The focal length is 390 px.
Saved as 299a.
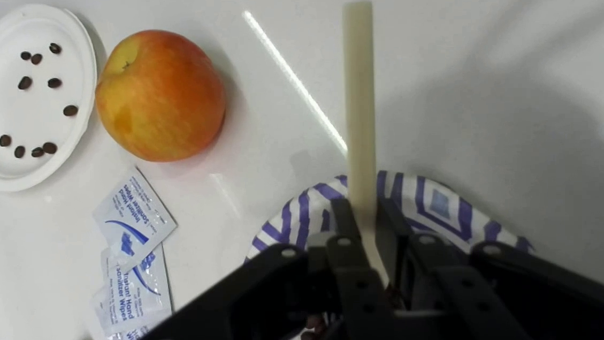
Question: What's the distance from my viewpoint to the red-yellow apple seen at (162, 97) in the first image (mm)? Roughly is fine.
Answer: 213 millimetres.

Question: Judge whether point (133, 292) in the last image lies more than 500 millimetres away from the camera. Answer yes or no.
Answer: No.

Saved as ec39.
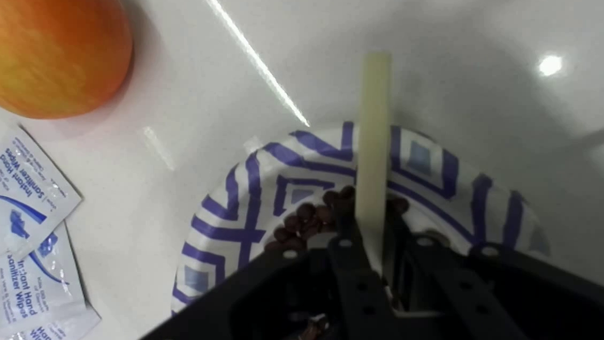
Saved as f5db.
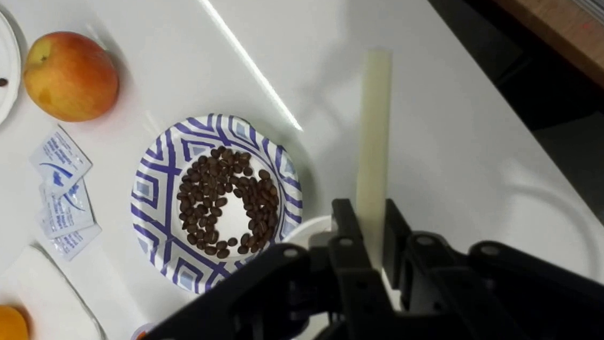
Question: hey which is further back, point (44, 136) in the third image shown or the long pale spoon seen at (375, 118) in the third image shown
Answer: Point (44, 136) in the third image shown.

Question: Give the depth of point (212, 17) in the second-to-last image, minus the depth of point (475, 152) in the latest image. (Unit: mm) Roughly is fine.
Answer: -125 millimetres.

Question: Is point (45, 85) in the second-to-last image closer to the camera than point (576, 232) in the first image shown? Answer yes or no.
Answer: Yes.

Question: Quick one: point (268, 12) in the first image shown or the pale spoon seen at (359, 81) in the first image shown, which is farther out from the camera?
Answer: Point (268, 12) in the first image shown.

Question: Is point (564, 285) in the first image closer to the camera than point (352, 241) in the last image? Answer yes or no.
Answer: Yes.

